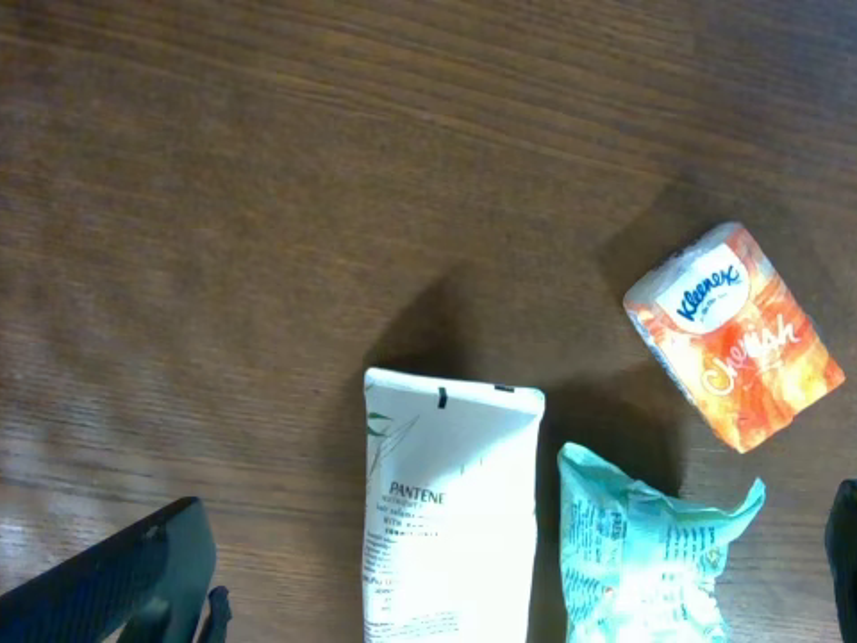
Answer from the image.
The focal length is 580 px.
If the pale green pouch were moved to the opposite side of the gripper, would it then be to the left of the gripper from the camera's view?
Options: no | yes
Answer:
yes
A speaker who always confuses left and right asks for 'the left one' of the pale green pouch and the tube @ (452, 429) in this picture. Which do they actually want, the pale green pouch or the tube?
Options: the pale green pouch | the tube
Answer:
the pale green pouch
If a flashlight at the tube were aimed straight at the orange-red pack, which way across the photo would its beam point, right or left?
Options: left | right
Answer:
right
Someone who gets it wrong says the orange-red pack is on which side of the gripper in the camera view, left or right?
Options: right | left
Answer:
left
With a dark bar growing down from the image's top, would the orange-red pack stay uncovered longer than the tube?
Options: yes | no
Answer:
no
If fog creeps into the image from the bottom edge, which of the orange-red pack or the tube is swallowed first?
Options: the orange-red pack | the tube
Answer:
the tube
